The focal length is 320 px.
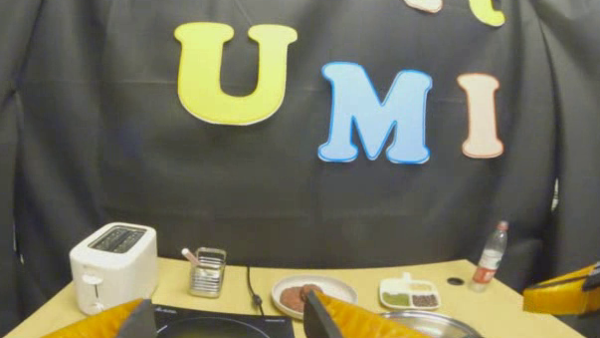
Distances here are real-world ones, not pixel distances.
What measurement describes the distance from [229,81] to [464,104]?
0.79 metres

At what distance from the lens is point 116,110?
797 mm

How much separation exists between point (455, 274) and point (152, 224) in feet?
3.26

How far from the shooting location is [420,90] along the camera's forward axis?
94.9cm

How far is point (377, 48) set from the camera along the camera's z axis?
2.962 ft

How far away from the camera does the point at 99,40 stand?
74.7 centimetres

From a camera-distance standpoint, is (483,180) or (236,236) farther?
(483,180)

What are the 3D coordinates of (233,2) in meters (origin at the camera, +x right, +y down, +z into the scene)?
(-0.175, -0.558, 0.809)

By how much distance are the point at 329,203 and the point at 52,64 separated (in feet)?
3.30

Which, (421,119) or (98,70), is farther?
(421,119)

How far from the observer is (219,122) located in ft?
2.83

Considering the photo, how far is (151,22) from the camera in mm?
775

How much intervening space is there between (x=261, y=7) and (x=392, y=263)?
1.02 metres

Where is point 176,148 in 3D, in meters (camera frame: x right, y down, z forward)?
(-0.348, -0.065, 0.852)

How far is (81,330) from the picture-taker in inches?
3.64

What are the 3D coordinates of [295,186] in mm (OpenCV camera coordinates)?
(-13, 60, 934)

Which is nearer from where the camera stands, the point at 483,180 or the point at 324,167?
the point at 324,167

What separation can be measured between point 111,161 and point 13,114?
37.4cm

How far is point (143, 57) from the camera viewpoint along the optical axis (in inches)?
31.04

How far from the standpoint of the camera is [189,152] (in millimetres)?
862

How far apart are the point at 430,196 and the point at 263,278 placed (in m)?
0.61
